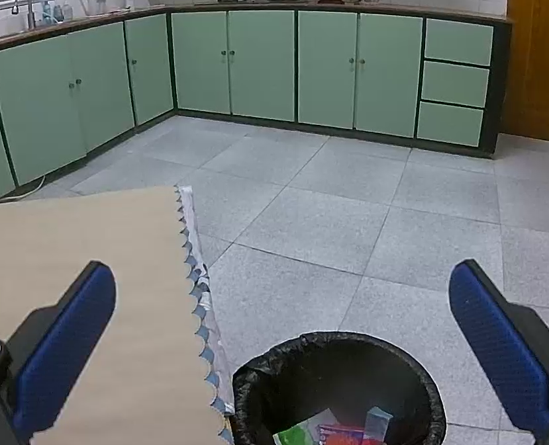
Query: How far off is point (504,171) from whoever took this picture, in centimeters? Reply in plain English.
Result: Point (504,171) appears at a camera distance of 189 cm.
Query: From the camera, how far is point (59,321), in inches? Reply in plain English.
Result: From where the picture was taken, point (59,321) is about 4 in away.
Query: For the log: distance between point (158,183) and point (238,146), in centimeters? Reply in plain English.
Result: The straight-line distance between point (158,183) and point (238,146) is 57 cm.
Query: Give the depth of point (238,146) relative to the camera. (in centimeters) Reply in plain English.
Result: Point (238,146) is at a depth of 228 cm.
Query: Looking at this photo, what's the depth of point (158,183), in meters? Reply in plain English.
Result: The camera is separated from point (158,183) by 1.92 m.
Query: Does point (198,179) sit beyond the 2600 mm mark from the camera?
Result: no
